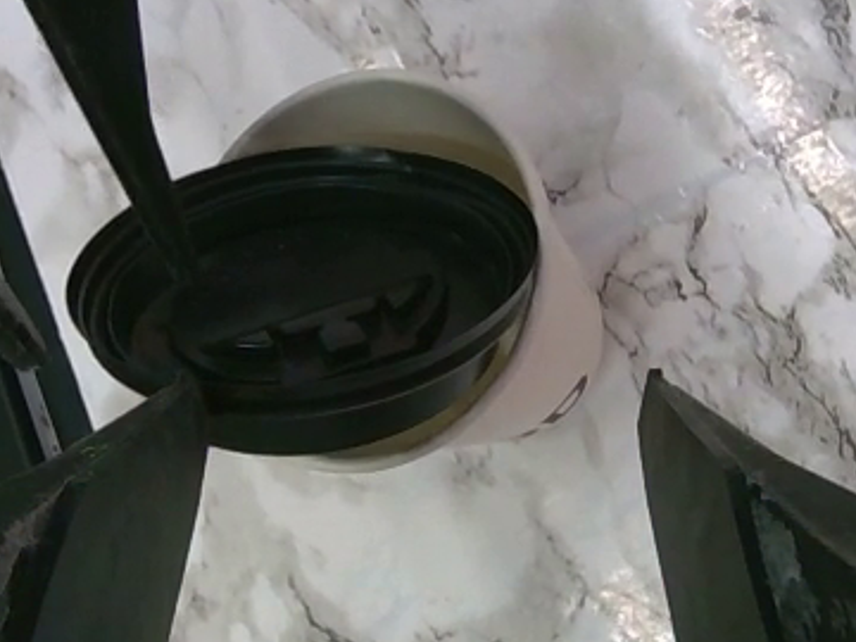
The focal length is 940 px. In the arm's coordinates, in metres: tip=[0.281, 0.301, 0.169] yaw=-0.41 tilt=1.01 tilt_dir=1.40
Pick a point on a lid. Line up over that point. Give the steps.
Lid: at (364, 277)
Going straight down, the gripper lands at: (449, 408)
Offset right in the image: about -0.028 m
Offset up in the image: about 0.027 m
Image right, in the arm's axes = (cos(yaw), sin(yaw)) = (cos(-0.41), sin(-0.41)) = (0.917, -0.399)
Image up, in the arm's axes = (-sin(yaw), cos(yaw)) = (0.399, 0.917)
Move = offset right * image right + offset up * image up = -0.028 * (0.917, -0.399) + 0.027 * (0.399, 0.917) = (-0.015, 0.036) m
Target = tip + move = (0.281, 0.301) + (-0.015, 0.036) = (0.266, 0.337) m
Distance to move = sqrt((-0.015)^2 + 0.036^2) = 0.039 m
Lined up before moving (within 0.02 m)? 0.039 >= 0.02, so no
